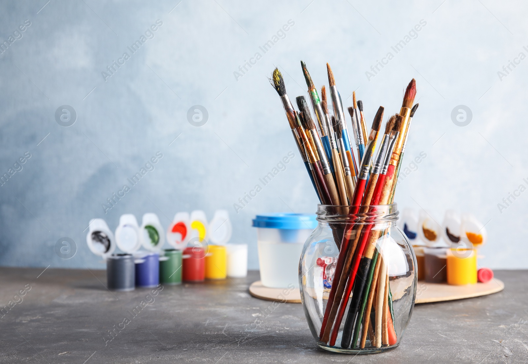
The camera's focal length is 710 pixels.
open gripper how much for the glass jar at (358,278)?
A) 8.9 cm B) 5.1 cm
A
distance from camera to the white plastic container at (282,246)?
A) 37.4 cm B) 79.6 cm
B
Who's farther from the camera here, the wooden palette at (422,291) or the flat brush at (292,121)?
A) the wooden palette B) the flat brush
A
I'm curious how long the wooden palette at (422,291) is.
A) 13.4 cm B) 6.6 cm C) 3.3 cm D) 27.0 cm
D
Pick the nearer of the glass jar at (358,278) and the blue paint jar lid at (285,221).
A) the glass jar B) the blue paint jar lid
A
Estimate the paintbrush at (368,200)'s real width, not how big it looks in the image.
0.8 cm
